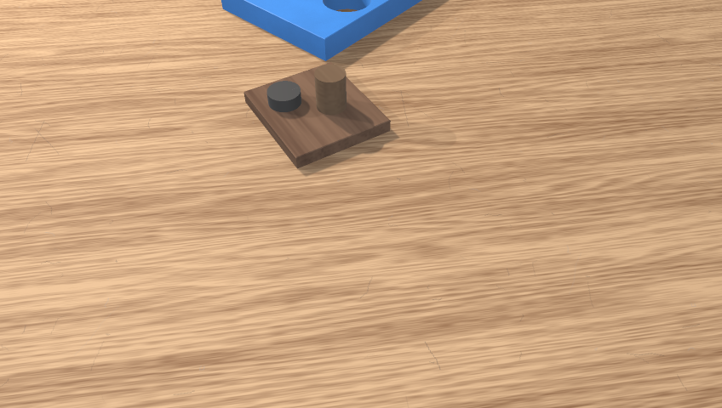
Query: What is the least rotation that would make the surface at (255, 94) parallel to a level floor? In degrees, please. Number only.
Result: 0
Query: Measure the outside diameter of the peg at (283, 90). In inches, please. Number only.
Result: 0.9
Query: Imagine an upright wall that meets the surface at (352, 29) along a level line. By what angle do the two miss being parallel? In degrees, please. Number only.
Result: 1
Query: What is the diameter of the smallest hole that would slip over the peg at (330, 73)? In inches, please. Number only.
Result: 0.9
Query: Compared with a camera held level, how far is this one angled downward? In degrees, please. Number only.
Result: 48
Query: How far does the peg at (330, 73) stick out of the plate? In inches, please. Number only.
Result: 1.1
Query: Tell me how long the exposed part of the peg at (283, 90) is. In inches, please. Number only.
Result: 0.4
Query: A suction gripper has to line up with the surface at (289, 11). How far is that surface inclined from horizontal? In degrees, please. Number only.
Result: 0
